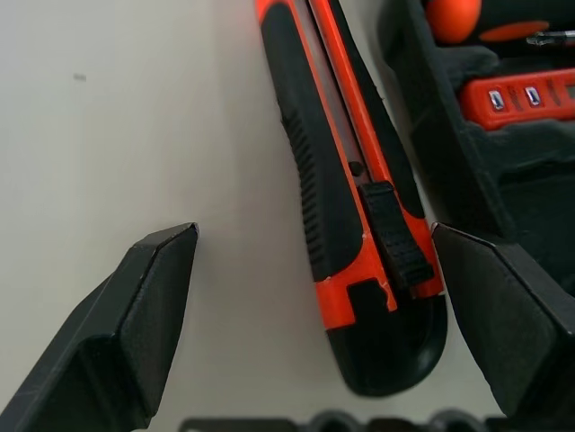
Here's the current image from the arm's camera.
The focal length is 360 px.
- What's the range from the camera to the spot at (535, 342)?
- 6.1 cm.
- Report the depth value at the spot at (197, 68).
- 11.6 cm.
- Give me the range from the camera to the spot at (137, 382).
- 6.3 cm.
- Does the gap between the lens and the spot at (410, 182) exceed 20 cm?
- No.
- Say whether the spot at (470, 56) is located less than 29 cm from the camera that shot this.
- Yes.
